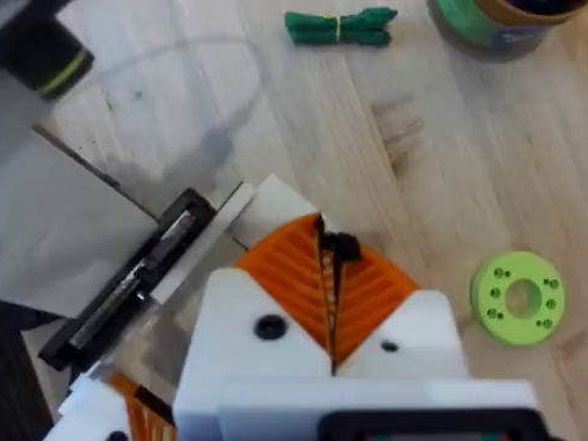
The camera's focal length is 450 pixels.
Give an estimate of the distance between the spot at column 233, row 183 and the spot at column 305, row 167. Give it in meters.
0.068 meters
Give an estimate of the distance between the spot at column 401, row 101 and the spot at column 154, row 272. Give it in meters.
0.305 meters
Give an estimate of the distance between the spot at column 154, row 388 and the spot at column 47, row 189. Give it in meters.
0.296 meters
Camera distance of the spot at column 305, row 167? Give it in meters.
0.420 meters
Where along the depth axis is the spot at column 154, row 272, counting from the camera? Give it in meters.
0.216 meters
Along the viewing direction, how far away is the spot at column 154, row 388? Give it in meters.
0.409 meters
